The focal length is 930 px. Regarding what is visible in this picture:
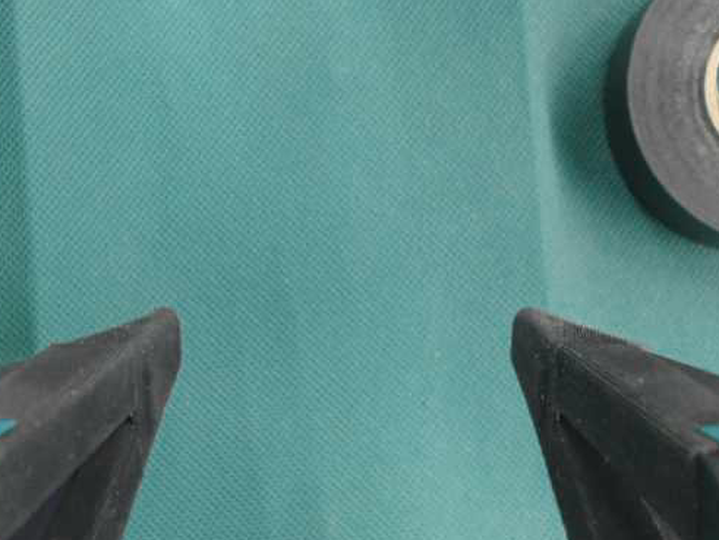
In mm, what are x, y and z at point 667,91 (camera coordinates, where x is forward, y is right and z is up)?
(207, 67, 39)

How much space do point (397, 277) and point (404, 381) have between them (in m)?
0.024

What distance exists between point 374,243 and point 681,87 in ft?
0.248

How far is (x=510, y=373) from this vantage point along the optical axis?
0.718ft

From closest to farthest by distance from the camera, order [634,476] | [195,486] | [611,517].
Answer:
[634,476]
[611,517]
[195,486]

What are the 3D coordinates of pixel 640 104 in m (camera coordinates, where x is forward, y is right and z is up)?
(0.207, 0.061, 0.036)

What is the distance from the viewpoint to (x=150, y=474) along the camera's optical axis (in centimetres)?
21.0

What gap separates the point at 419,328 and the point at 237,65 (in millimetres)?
75

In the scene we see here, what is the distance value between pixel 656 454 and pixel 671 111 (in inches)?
5.00

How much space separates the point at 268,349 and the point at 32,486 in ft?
0.364

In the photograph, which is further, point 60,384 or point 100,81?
point 100,81

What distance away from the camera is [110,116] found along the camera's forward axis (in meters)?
0.215

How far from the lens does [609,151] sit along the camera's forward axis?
0.734 feet

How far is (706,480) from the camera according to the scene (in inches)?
3.47

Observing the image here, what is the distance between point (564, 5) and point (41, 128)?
0.414 ft

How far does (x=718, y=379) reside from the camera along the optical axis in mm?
117

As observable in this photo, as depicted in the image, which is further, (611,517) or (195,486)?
(195,486)

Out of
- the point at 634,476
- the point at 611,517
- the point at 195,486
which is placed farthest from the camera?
the point at 195,486

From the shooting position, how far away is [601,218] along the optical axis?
0.730ft

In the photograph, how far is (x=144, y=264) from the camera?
0.213 meters

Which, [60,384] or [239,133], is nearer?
[60,384]

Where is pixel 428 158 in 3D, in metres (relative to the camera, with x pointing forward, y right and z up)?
(0.221, 0.016, 0.026)

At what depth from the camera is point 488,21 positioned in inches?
8.81
